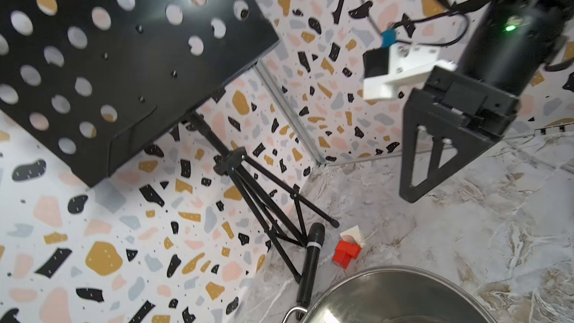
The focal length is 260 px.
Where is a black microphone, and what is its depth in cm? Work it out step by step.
Pixel: (316, 236)
Edge pixels: (300, 305), (319, 223)
Size in the image = √((319 − 300)² + (305 − 223)²) = 84 px
Real size ≈ 19.8 cm
Depth = focal length × real size ÷ size in the image = 260 × 19.8 ÷ 84 = 61.3 cm
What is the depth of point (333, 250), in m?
0.640
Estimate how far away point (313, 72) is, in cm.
75.3
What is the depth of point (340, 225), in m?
0.683
